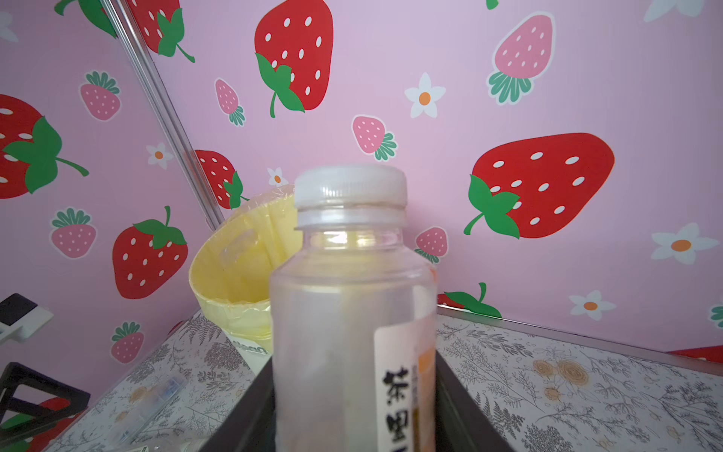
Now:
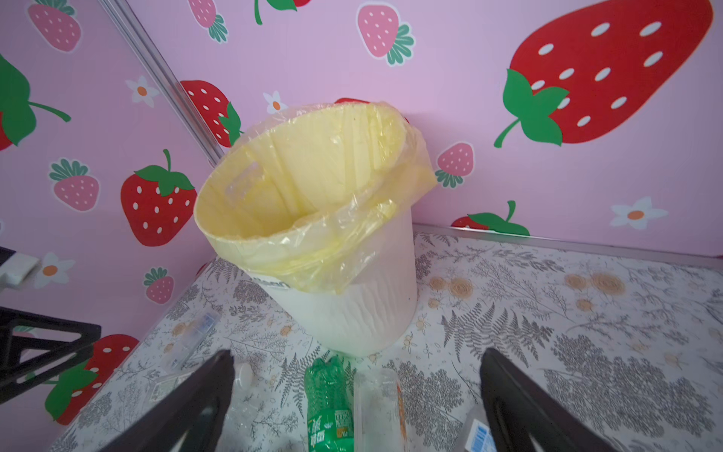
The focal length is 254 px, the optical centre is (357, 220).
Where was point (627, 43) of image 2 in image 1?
[558, 168]
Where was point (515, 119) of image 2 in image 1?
[480, 213]
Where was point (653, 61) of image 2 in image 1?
[578, 183]
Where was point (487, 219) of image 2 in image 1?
[462, 298]
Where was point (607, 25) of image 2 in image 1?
[541, 153]
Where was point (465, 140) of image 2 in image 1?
[439, 225]
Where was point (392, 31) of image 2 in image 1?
[380, 136]
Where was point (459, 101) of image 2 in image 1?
[433, 194]
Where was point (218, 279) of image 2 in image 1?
[191, 339]
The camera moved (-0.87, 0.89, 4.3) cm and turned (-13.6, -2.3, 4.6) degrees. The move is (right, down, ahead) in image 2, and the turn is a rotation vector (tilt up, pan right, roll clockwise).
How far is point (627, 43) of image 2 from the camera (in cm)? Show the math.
Same point in image 1: (558, 168)
Lens distortion: small, but non-square pixels can throw off triangulation
Estimated depth ≈ 29.2 cm
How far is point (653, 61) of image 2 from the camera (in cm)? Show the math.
Same point in image 1: (578, 183)
Lens distortion: small, but non-square pixels can throw off triangulation
Estimated depth ≈ 29.3 cm
